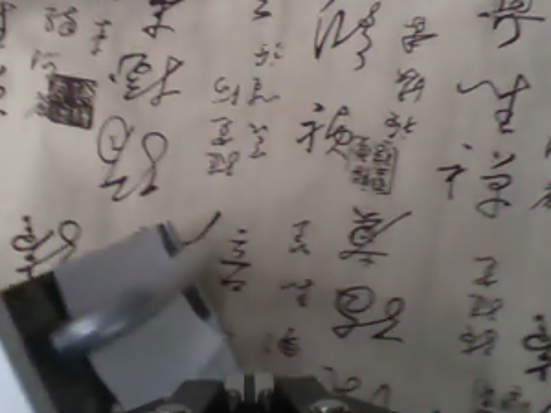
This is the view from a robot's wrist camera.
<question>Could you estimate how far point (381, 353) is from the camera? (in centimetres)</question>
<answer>Approximately 49.3 centimetres.</answer>
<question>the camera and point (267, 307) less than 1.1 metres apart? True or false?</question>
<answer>True.</answer>
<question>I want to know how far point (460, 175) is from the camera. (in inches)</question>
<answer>Around 19.0 inches.</answer>
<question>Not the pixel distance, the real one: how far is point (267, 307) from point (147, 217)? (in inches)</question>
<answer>Around 3.5 inches.</answer>
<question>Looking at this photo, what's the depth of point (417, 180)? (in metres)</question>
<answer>Its depth is about 0.486 metres.</answer>
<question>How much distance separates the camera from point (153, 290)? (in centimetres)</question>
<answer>Somewhere near 29.6 centimetres.</answer>
